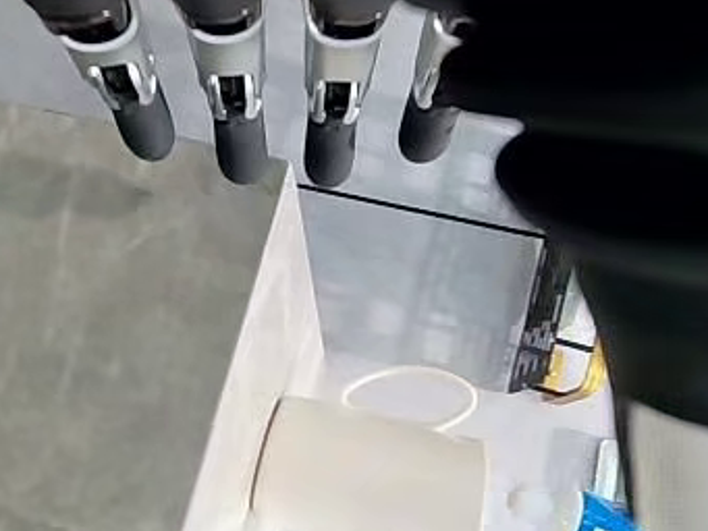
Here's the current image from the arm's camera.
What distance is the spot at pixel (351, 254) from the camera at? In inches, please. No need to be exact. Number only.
29
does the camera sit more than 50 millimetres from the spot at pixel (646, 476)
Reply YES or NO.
YES.
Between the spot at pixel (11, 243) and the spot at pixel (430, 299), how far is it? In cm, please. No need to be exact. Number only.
52
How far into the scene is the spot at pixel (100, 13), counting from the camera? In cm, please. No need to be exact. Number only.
10
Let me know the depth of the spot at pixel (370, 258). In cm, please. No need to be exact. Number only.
73
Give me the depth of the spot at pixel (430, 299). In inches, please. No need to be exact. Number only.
28
